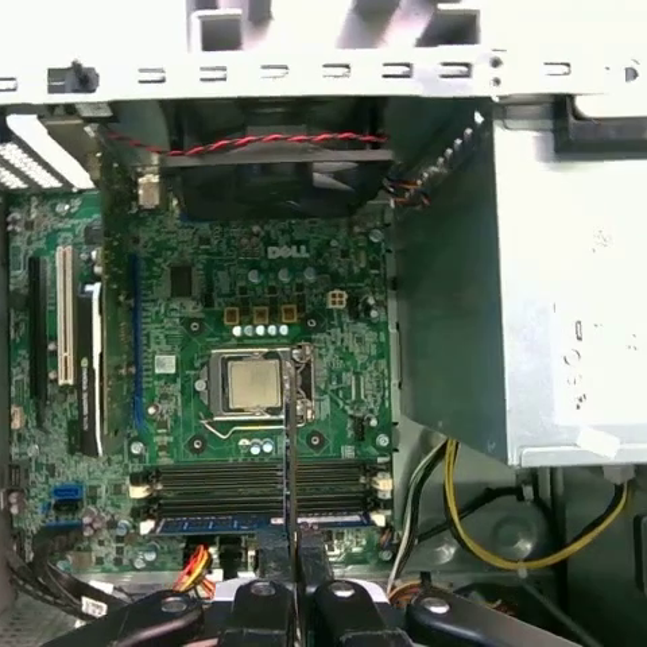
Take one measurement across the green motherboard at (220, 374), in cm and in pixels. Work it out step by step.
Real size ≈ 24.7 cm
Opposite edges: (11, 374), (395, 374)
Apparent size = 395 − 11 = 384 px
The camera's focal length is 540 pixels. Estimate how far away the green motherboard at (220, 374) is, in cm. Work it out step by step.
Distance = focal length × real size ÷ apparent size = 540 × 24.7 ÷ 384 = 34.7 cm
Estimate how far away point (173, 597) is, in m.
0.107
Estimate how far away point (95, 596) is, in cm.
26.3
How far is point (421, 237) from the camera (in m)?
0.298
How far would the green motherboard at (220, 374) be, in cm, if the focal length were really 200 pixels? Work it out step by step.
Distance = focal length × real size ÷ apparent size = 200 × 24.7 ÷ 384 = 12.9 cm
